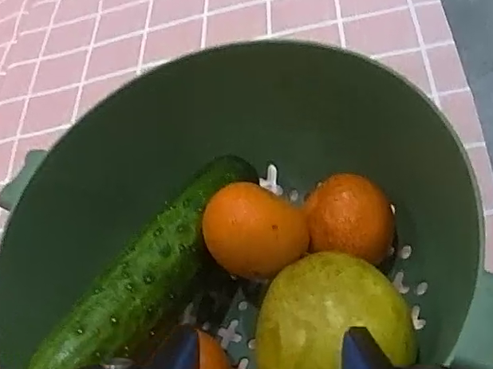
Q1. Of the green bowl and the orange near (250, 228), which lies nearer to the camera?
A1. the orange

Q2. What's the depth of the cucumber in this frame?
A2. approx. 235 millimetres

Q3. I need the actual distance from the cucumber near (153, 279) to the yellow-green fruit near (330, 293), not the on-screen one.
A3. approx. 73 millimetres

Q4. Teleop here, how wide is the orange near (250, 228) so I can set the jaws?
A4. approx. 42 millimetres

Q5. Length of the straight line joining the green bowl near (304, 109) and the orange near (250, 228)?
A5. approx. 72 millimetres

